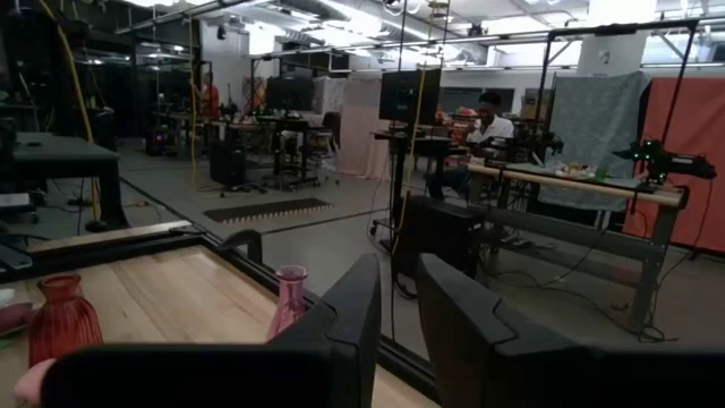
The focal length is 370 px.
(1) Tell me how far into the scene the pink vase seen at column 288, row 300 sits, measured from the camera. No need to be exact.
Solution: 38 cm or so.
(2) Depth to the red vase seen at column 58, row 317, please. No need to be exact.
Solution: Maybe 39 cm.
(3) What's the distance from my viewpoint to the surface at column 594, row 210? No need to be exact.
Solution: I'd say 367 cm.
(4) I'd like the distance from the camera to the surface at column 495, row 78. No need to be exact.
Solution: It's 510 cm away.
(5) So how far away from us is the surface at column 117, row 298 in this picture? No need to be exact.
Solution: That's 56 cm.
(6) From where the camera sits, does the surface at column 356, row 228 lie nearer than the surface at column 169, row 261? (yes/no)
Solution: no
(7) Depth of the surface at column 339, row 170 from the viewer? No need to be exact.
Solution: Roughly 531 cm from the viewpoint.
